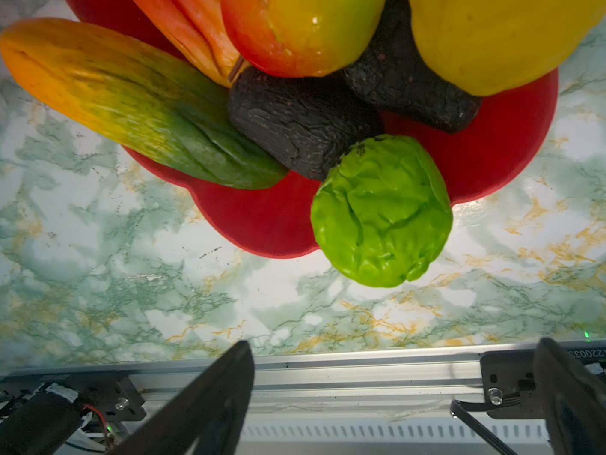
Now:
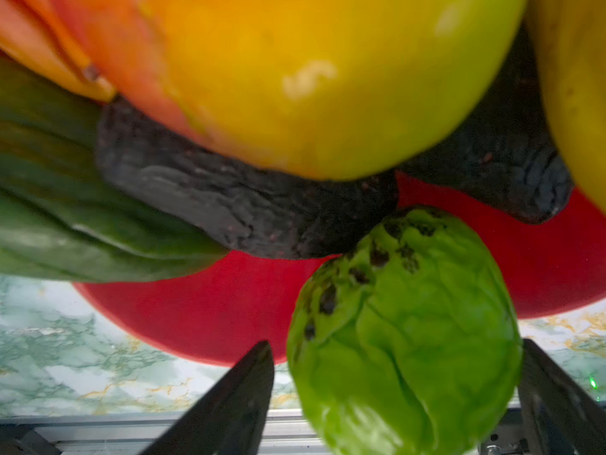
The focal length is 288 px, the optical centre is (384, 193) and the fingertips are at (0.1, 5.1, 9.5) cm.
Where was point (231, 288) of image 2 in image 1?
[283, 205]
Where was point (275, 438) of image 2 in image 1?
[307, 387]
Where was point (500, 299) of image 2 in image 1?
[417, 172]
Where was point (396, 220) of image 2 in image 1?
[368, 138]
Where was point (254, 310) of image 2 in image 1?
[294, 223]
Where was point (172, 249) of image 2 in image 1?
[254, 163]
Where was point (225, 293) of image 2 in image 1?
[279, 209]
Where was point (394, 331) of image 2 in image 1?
[348, 184]
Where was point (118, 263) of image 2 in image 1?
[228, 166]
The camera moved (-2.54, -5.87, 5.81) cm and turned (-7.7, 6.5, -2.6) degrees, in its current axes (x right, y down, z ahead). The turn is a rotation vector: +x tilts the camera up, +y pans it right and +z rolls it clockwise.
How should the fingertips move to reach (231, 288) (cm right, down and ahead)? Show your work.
Match in image 1: (283, 205)
Lens distortion: small
Corrected for the turn = (283, 205) rotated by (7.7, -6.5, 2.6) degrees = (244, 160)
Parallax in y = 160 - 288 = -128 px
Pixels from centre = 160 - 193 = -33 px
Depth = (focal length · move down - pixels from centre · move ahead) / parallax = (288 · (-5.87) - (-33) · 5.81) / (-128) = (-1690.56 - (-191.73)) / (-128) = -1498.83 / (-128) = 11.7 cm
Right of the camera ≈ -6.3 cm
Down from the camera ≈ 3.6 cm
Offset = (right, down, depth) - fingertips = (-6.3, 3.6, 11.7) - (0.1, 5.1, 9.5) = (-6.4, -1.5, 2.2) cm
If I closed now, would that point be between the fingertips? no
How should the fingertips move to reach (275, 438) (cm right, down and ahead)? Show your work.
Match in image 1: (307, 387)
Lens distortion: small
Corrected for the turn = (307, 387) rotated by (7.7, -6.5, 2.6) degrees = (270, 337)
Parallax in y = 337 - 438 = -101 px
Pixels from centre = 337 - 193 = 144 px
Depth = (focal length · move down - pixels from centre · move ahead) / parallax = (288 · (-5.87) - 144 · 5.81) / (-101) = (-1690.56 - 836.64) / (-101) = -2527.2 / (-101) = 25.0 cm
Right of the camera ≈ -9.6 cm
Down from the camera ≈ 19.9 cm
Offset = (right, down, depth) - fingertips = (-9.6, 19.9, 25.0) - (0.1, 5.1, 9.5) = (-9.7, 14.8, 15.5) cm
If I closed now, would that point be between the fingertips? no
